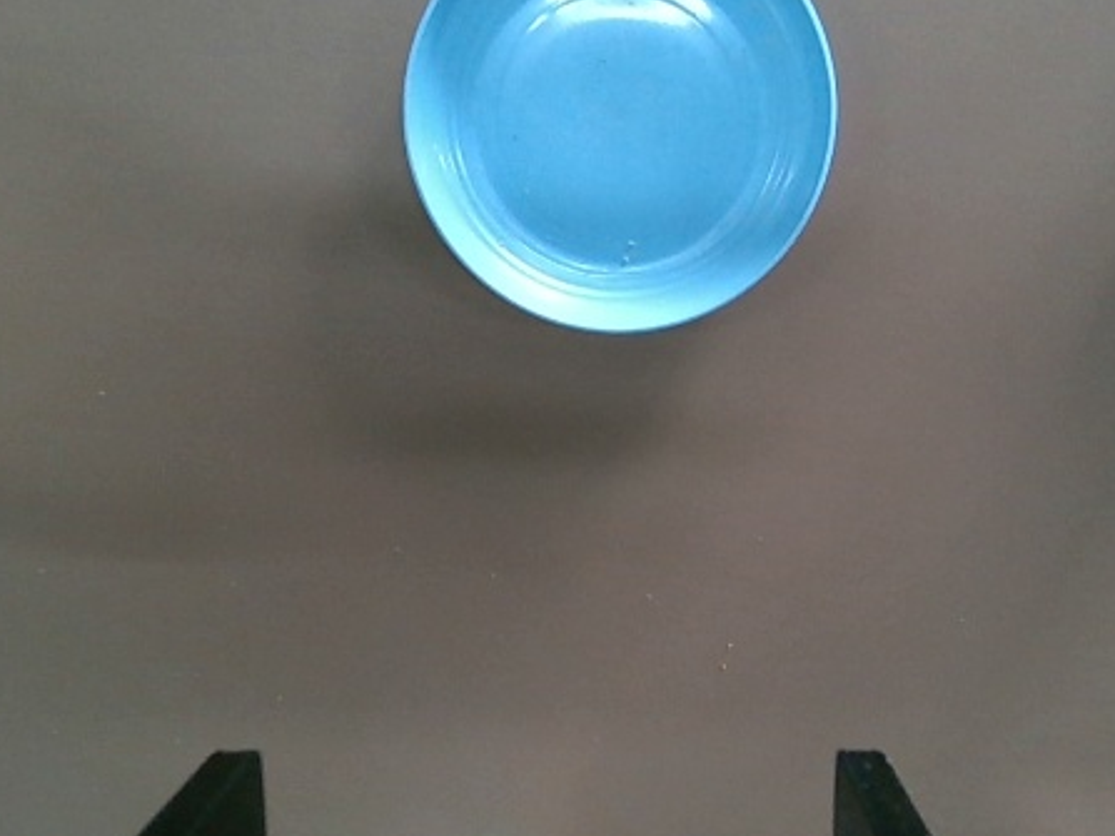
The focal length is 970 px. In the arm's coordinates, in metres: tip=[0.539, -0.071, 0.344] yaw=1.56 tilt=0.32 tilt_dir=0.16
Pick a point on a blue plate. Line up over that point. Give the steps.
Blue plate: at (624, 101)
Going straight down, the gripper lands at: (553, 257)
Gap right in the image ≈ 0.037 m
Gap up in the image ≈ 0.074 m
Image right, in the arm's axes = (cos(yaw), sin(yaw)) = (cos(1.56), sin(1.56)) = (0.011, 1.000)
Image up, in the arm's axes = (-sin(yaw), cos(yaw)) = (-1.000, 0.011)
Move = gap right × image right + gap up × image up = 0.037 × (0.011, 1.000) + 0.074 × (-1.000, 0.011) = (-0.074, 0.038) m
New position = tip + move = (0.539, -0.071) + (-0.074, 0.038) = (0.465, -0.033) m
Distance to move = √((-0.074)² + 0.038²) = 0.083 m
Lined up before the move (within 0.02 m)? 0.083 ≥ 0.02, so no
